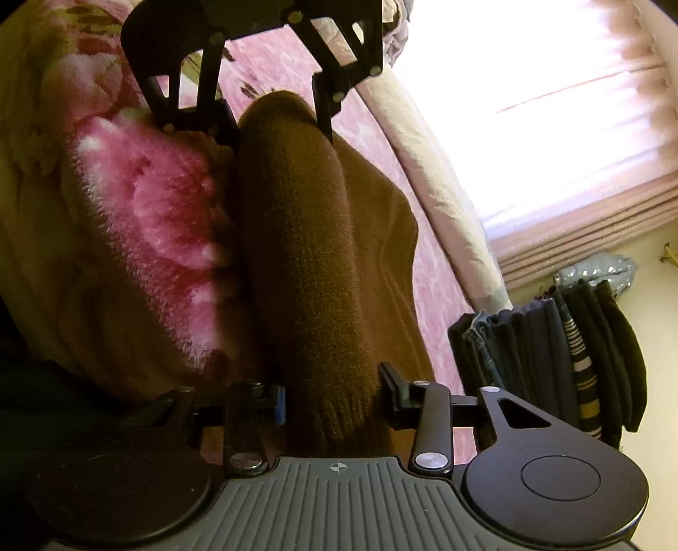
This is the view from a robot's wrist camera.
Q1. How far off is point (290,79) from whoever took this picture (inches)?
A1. 14.0 in

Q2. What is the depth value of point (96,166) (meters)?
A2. 0.097 m

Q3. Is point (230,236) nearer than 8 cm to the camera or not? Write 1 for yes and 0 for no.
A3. 0

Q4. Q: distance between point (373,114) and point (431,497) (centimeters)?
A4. 76.5 cm

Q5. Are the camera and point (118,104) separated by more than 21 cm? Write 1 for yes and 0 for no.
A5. 0

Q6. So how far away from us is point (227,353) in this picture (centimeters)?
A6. 13.9 cm

